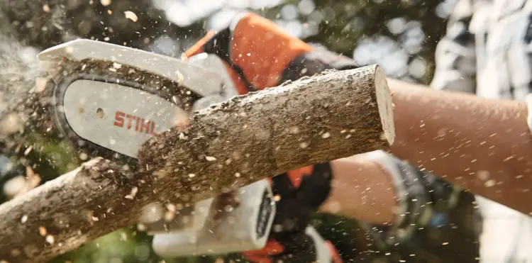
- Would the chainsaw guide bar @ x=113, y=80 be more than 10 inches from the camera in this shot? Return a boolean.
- True
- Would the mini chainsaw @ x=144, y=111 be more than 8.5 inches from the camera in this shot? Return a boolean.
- True
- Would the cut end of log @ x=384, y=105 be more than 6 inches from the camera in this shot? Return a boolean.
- True
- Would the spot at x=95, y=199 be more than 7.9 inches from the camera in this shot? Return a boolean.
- True
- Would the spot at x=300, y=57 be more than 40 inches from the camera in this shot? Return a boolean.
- False
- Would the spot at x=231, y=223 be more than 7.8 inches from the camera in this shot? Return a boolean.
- True
